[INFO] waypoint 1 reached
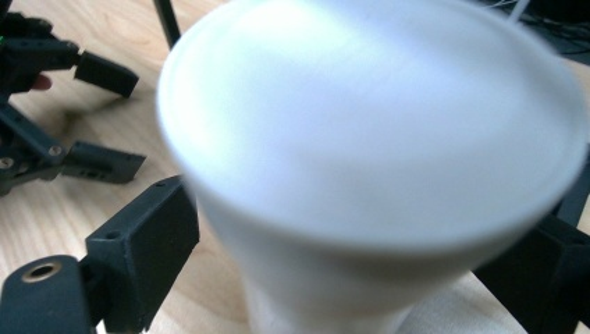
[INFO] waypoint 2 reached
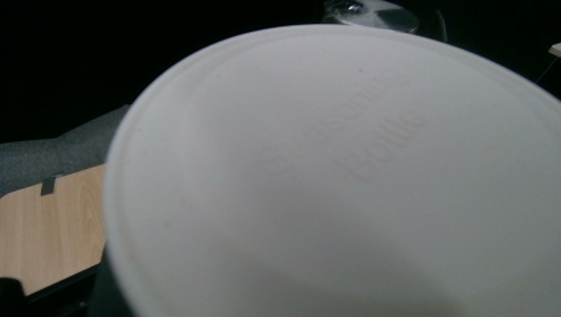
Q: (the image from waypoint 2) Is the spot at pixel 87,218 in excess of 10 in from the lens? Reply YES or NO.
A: YES
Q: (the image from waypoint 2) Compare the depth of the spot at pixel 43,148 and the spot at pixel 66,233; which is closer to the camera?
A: spot at pixel 66,233
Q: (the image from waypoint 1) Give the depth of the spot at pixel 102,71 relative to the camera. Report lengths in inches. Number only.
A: 8.7
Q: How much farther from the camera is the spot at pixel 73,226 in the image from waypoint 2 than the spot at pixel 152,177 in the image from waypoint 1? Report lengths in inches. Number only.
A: 9.4
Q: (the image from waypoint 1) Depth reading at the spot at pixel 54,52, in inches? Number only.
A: 7.7
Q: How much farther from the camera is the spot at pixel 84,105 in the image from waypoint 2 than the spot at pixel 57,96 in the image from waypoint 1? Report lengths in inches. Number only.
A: 47.4
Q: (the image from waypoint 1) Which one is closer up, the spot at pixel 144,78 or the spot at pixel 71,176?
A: spot at pixel 71,176
